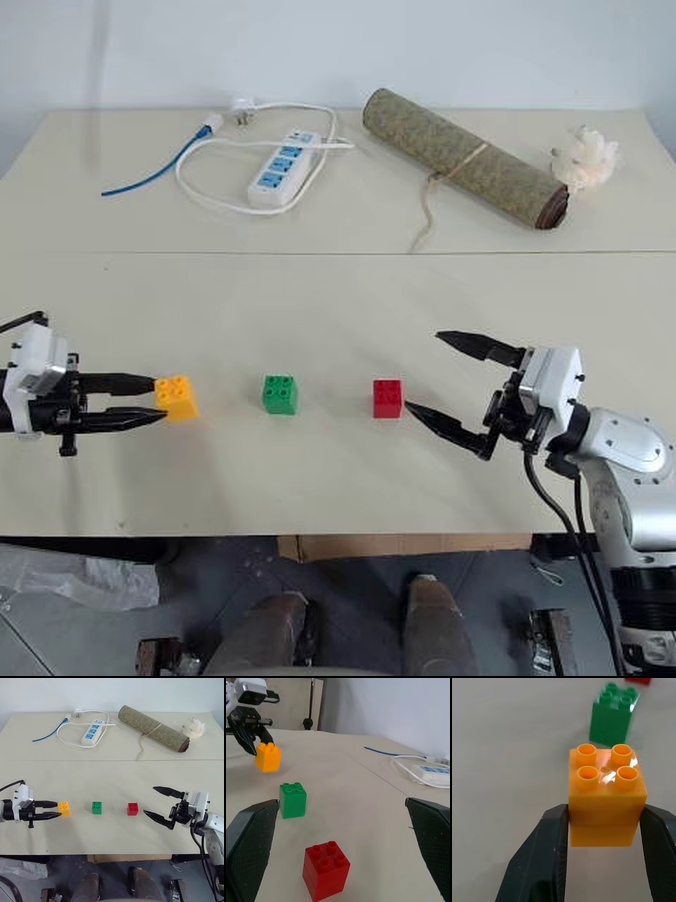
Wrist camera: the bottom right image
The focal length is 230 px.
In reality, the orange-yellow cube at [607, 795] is 3.1 cm wide.
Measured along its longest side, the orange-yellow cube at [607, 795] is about 4.6 cm.
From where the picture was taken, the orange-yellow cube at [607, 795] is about 9.1 cm away.
